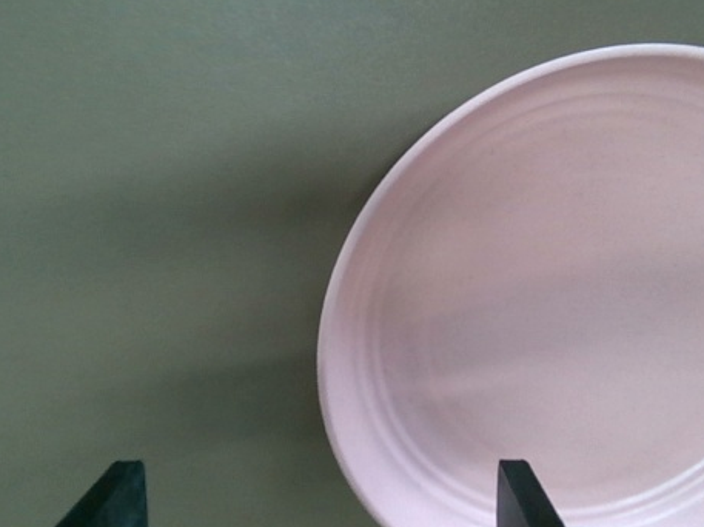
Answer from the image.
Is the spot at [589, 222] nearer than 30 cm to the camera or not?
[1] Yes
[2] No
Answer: [1] Yes
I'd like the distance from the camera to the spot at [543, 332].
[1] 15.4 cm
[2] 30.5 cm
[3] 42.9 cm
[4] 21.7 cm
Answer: [4] 21.7 cm
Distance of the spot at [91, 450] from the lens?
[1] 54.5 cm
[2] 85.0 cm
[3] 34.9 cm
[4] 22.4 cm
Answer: [4] 22.4 cm
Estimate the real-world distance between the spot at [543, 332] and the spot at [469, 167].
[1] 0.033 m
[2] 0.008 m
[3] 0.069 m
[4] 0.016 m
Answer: [3] 0.069 m
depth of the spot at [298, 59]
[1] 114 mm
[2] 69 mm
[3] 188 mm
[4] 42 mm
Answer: [3] 188 mm
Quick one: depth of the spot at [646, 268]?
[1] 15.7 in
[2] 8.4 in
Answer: [2] 8.4 in
